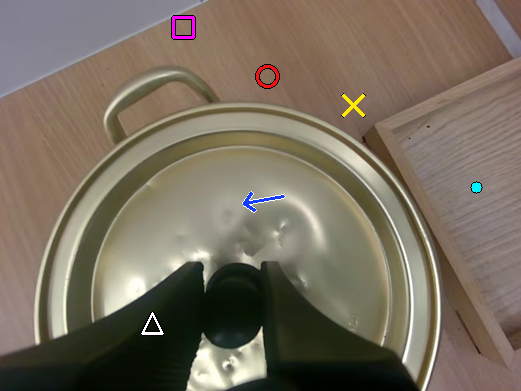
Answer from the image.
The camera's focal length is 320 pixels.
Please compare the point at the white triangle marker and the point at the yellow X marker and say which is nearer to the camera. That's the point at the white triangle marker.
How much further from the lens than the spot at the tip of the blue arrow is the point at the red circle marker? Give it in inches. About 3 inches further away.
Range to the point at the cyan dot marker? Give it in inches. About 8 inches.
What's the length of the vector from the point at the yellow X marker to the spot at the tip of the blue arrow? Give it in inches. That's roughly 5 inches.
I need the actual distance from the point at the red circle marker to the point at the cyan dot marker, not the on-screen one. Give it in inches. About 6 inches apart.
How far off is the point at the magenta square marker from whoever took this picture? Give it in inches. 9 inches.
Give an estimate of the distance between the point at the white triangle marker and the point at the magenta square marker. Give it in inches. Best guess: 9 inches.
